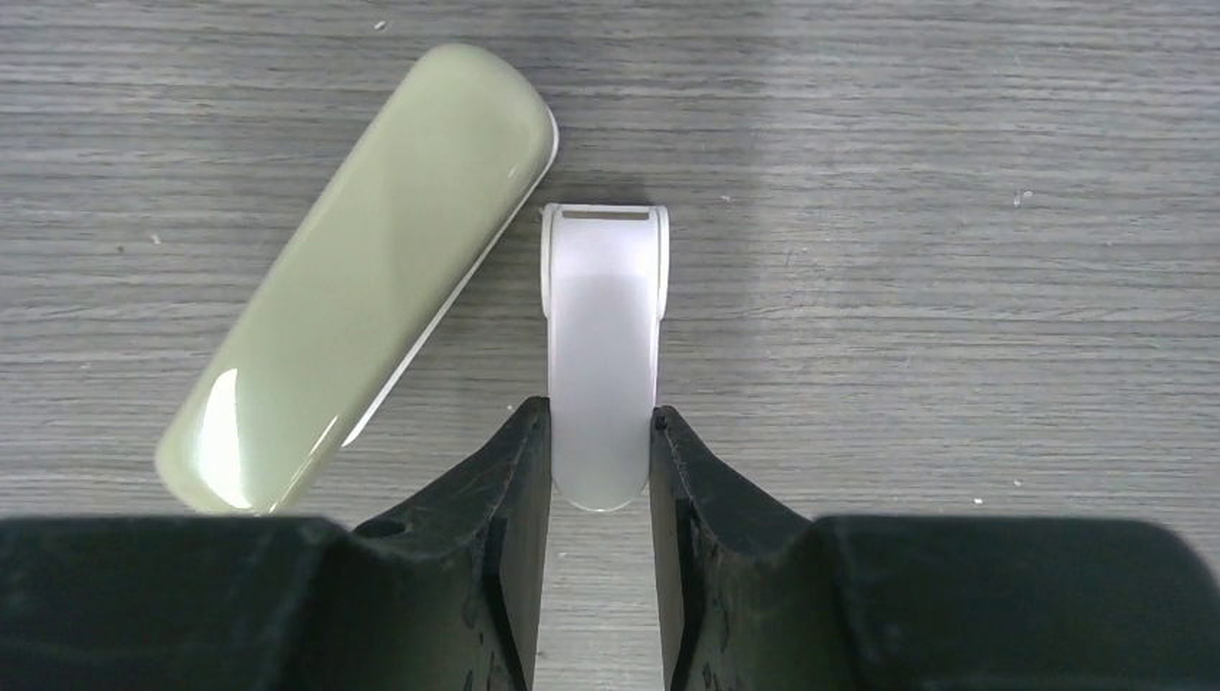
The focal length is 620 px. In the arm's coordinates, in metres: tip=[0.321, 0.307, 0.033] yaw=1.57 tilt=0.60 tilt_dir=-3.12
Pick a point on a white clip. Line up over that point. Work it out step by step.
White clip: pixel (603, 241)
Spot straight below the gripper: (600, 418)
Gap right in the picture ~ 0.001 m
Gap up in the picture ~ 0.043 m
Picture right, in the arm's axes = (cos(yaw), sin(yaw)) = (cos(1.57), sin(1.57)) = (0.001, 1.000)
Picture up, in the arm's axes = (-sin(yaw), cos(yaw)) = (-1.000, 0.001)
Move = gap right * picture right + gap up * picture up = 0.001 * (0.001, 1.000) + 0.043 * (-1.000, 0.001) = (-0.043, 0.001) m
Target = tip + move = (0.321, 0.307) + (-0.043, 0.001) = (0.278, 0.308) m
Length of the move = sqrt((-0.043)**2 + 0.001**2) = 0.043 m
Lined up already (within 0.02 m)? 0.043 >= 0.02, so no
